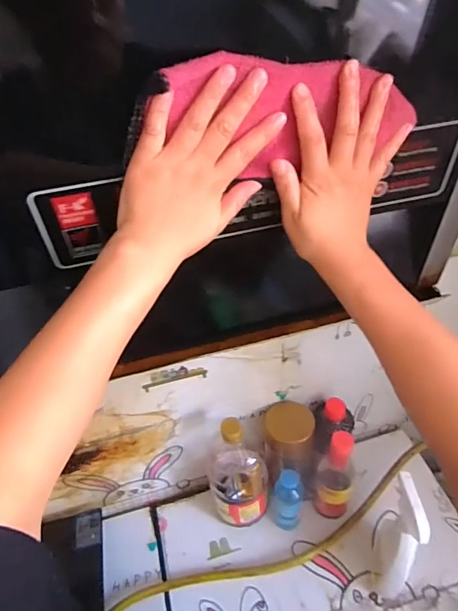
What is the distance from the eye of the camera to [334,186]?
0.364 metres

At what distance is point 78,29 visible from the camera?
625 mm

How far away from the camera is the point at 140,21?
1297 mm

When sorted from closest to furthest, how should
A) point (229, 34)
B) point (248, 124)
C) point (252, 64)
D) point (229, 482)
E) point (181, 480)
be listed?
1. point (252, 64)
2. point (248, 124)
3. point (229, 482)
4. point (181, 480)
5. point (229, 34)

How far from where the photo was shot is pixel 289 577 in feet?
2.514

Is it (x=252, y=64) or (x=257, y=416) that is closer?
(x=252, y=64)

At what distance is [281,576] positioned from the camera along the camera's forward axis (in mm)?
769

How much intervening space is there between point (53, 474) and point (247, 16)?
1.712 meters

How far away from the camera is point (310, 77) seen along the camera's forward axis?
12.95 inches

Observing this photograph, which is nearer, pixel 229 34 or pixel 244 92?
pixel 244 92

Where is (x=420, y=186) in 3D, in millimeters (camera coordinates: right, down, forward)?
(200, -125, 445)

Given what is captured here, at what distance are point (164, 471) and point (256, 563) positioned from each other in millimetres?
238

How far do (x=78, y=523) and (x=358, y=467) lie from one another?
56.2cm

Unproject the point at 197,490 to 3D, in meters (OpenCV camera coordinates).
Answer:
(-0.066, 0.382, 0.880)

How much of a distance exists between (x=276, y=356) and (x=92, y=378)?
1.369 feet

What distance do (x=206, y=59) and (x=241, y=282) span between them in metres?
0.649

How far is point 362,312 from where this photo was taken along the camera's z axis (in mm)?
365

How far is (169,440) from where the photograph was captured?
76.4cm

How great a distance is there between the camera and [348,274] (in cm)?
36.6

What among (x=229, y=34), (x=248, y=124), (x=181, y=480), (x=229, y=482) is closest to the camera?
(x=248, y=124)

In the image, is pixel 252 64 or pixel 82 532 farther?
pixel 82 532

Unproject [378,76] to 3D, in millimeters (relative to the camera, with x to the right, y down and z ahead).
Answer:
(121, -184, 343)

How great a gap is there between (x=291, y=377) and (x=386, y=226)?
13.92 inches
